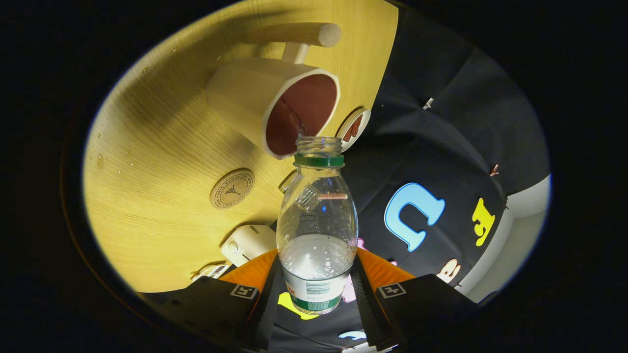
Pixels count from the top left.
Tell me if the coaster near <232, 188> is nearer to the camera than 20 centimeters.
No.
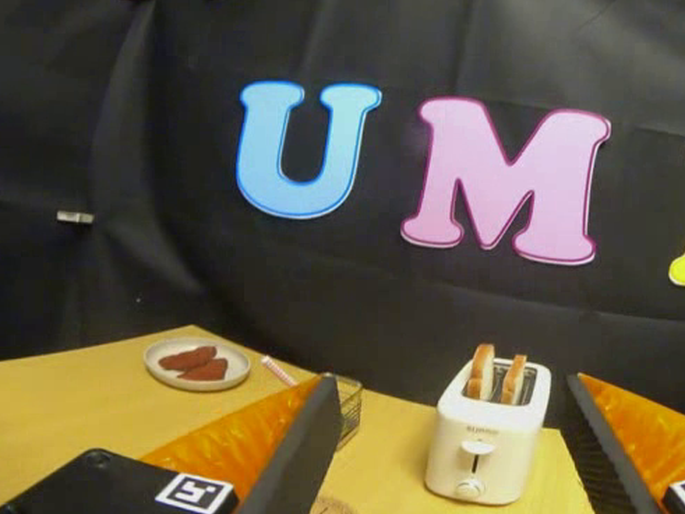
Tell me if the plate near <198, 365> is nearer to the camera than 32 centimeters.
No.
